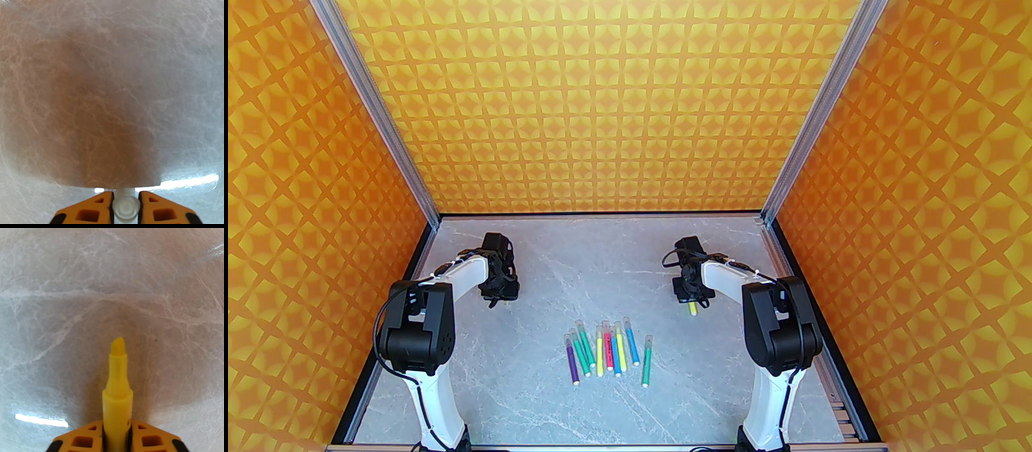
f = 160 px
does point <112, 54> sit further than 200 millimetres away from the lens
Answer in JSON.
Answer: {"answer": false}
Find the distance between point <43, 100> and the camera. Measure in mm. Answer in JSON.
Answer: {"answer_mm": 92}
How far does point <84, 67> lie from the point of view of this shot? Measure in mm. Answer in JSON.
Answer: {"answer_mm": 87}
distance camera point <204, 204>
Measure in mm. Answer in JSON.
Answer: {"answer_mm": 97}
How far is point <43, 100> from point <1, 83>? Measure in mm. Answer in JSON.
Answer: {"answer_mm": 41}
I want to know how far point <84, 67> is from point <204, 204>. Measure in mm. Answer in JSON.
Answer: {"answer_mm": 137}
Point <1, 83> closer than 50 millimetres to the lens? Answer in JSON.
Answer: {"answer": false}
